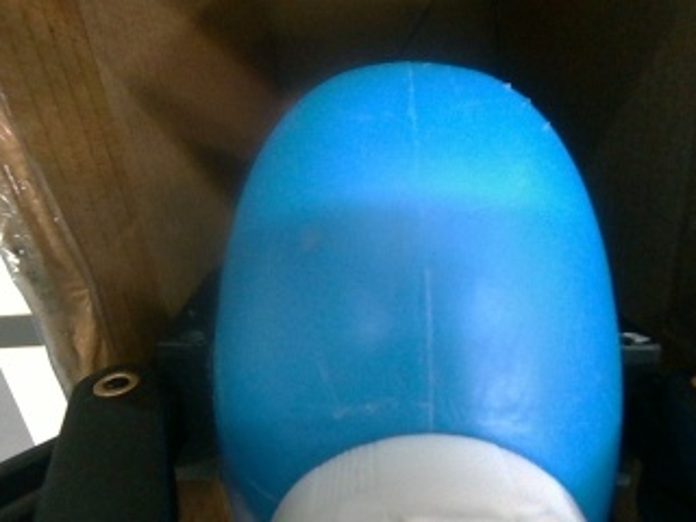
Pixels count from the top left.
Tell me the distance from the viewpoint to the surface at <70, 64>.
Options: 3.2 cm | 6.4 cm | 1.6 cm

6.4 cm

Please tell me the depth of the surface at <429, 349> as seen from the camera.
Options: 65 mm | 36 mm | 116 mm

65 mm

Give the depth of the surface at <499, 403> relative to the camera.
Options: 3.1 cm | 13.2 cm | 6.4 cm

6.4 cm

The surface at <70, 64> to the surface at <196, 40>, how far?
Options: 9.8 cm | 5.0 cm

5.0 cm

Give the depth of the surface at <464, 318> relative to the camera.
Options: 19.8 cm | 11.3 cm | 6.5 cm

6.5 cm

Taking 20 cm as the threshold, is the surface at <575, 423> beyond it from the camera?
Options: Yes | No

No

